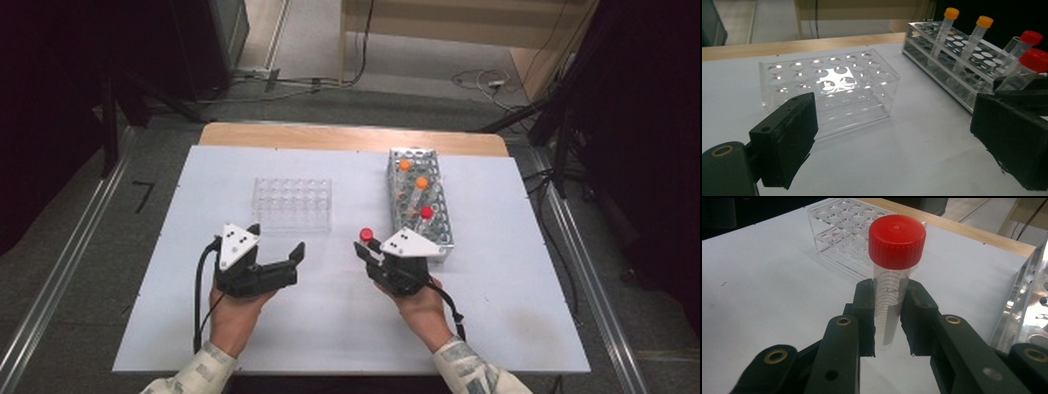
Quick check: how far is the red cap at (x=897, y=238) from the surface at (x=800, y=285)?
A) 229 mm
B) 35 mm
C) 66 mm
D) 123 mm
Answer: A) 229 mm
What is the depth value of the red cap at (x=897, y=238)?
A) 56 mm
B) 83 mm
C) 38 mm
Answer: A) 56 mm
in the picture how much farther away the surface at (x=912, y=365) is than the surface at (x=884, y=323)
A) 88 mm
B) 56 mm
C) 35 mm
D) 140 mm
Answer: A) 88 mm
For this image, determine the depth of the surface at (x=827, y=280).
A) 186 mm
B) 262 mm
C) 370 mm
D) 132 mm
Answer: B) 262 mm
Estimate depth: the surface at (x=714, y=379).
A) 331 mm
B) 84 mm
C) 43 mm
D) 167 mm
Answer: D) 167 mm
